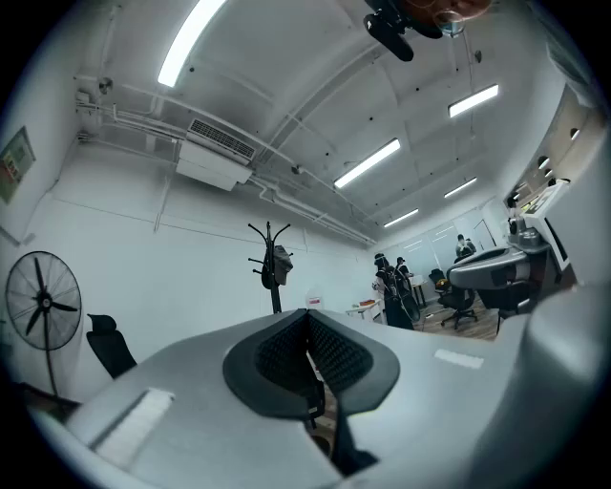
<question>From where the camera sits, does the surface at (231,201) lie nearer than the surface at (395,176)? Answer yes or no.</question>
<answer>yes</answer>
<question>From where the camera sits, does the surface at (243,222) lie nearer than the surface at (424,186)? Answer yes or no.</question>
<answer>yes</answer>
<question>From where the camera sits, does the surface at (394,181) lie nearer than the surface at (305,157)? Answer yes or no.</question>
<answer>no</answer>
